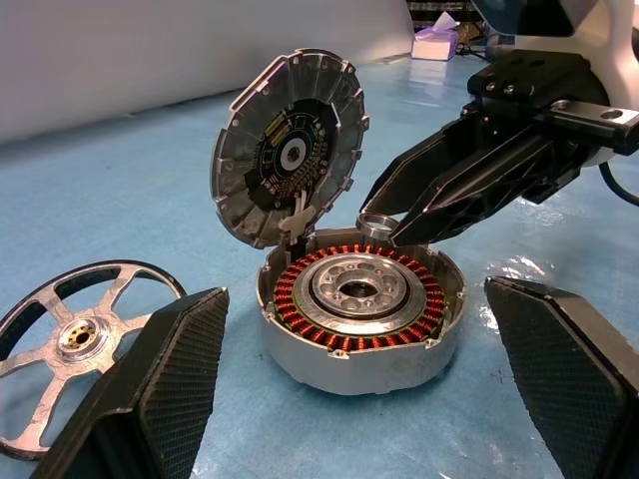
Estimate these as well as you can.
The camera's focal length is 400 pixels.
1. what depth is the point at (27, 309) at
16.1 cm
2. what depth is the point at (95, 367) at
14.6 cm
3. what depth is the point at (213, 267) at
24.0 cm
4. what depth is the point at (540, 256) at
25.2 cm
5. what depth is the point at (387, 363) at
14.3 cm
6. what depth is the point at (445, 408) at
15.9 cm
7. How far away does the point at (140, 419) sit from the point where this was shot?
6.2 cm
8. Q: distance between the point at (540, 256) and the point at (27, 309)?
27.9 cm
